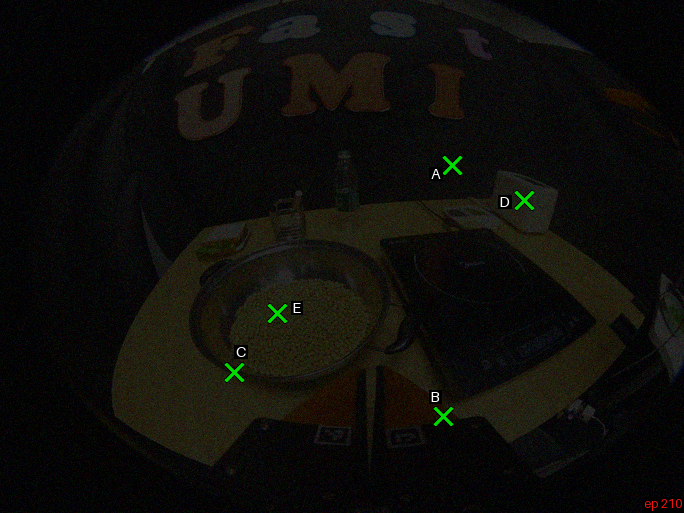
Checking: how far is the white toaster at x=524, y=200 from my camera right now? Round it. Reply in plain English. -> About 46 cm.
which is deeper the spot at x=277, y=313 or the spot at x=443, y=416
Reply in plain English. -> The spot at x=277, y=313 is the more distant one.
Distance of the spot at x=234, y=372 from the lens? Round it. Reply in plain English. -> That's 18 cm.
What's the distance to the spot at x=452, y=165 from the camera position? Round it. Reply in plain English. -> Its depth is about 74 cm.
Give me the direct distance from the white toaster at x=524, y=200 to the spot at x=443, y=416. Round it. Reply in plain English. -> Around 65 cm, point to point.
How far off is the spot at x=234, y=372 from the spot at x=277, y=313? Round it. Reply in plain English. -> Straight line: 17 cm.
